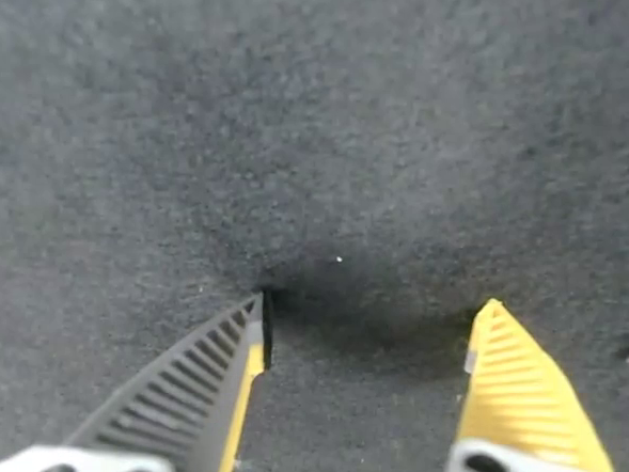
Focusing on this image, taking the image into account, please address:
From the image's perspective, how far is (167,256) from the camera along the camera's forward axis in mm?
197

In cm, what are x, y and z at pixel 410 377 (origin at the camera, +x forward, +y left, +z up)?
(23.5, -4.6, -6.7)

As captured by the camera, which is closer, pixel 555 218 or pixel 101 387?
pixel 555 218

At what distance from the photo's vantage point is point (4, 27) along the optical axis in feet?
0.47

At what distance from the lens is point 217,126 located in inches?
6.26

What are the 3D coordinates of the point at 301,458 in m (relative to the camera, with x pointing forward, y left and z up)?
(0.293, 0.008, -0.133)

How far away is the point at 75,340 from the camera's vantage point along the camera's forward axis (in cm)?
23.8

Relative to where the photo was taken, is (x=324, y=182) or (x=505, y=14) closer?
(x=505, y=14)

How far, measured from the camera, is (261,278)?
0.20 m

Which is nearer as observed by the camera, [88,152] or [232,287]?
[88,152]

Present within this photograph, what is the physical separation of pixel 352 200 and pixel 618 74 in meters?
0.09

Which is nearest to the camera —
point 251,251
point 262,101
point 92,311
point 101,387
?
point 262,101

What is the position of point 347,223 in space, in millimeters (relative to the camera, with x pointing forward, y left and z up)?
(180, -12, 5)

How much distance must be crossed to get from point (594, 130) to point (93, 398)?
0.27 meters

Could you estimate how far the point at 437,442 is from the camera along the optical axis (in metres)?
0.27

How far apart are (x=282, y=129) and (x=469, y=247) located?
82 mm

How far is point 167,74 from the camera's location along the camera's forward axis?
149mm

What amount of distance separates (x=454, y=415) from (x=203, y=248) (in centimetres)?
15.5

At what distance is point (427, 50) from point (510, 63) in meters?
0.02

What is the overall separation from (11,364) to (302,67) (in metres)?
0.23

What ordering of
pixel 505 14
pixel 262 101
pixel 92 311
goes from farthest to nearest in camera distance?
pixel 92 311, pixel 262 101, pixel 505 14

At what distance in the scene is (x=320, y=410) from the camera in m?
0.26

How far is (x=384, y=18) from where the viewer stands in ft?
0.44
